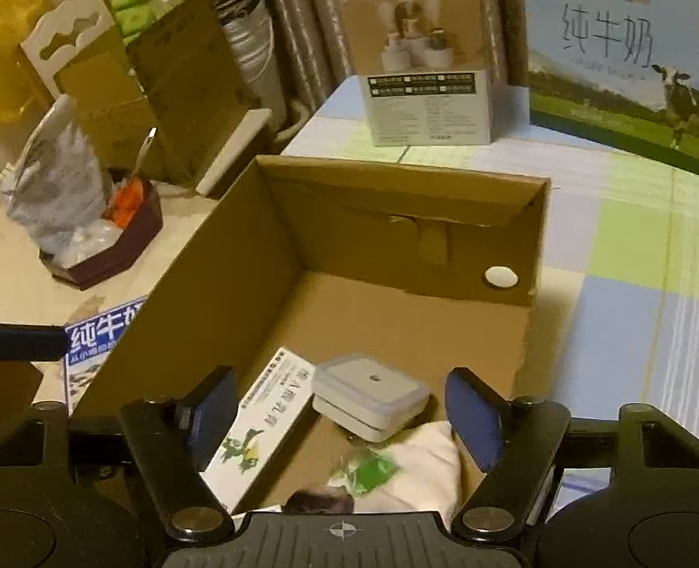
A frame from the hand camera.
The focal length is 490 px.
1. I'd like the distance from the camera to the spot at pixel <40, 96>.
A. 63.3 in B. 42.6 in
B
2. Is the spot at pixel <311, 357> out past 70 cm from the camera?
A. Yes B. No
B
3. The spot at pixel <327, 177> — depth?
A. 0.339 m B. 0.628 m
A
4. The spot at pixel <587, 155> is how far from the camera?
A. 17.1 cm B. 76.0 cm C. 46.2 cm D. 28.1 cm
C
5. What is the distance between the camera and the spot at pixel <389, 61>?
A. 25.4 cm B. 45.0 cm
B
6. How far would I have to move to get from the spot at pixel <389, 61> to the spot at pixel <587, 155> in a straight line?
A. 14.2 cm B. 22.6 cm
B
